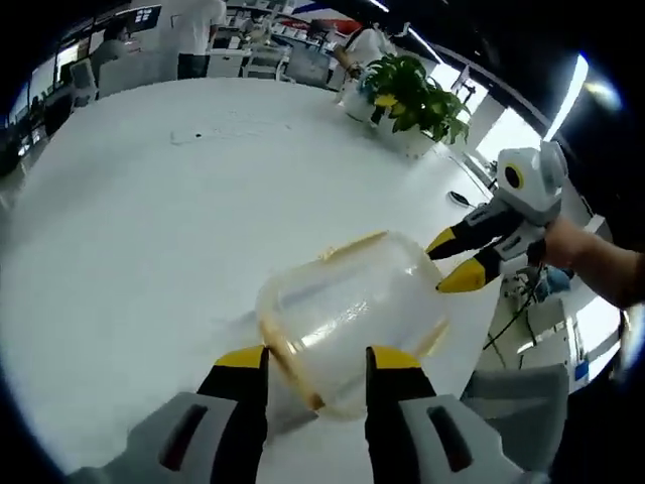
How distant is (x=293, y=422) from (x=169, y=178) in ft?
1.082

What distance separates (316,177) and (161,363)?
1.126 feet

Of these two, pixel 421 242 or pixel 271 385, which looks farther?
pixel 421 242

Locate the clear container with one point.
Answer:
(348, 308)

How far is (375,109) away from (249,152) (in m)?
0.594

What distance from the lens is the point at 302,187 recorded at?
1.064 feet

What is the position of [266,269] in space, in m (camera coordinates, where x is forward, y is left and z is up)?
(0.221, 0.057, -0.021)

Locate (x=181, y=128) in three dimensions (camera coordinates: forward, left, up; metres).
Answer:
(0.314, 0.280, 0.245)

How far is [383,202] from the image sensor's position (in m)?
0.390

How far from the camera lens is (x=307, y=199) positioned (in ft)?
1.023

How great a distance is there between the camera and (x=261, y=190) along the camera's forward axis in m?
0.287

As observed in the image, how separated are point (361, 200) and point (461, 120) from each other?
493 mm

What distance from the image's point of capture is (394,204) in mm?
403

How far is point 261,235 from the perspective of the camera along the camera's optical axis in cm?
24.3

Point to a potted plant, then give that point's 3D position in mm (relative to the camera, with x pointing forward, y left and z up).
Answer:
[408,96], at (452, -251, 434)

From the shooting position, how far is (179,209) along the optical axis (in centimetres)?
21.9

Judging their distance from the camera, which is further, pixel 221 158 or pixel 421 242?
pixel 421 242

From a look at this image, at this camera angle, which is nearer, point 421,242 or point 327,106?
point 421,242

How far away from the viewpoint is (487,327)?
303mm
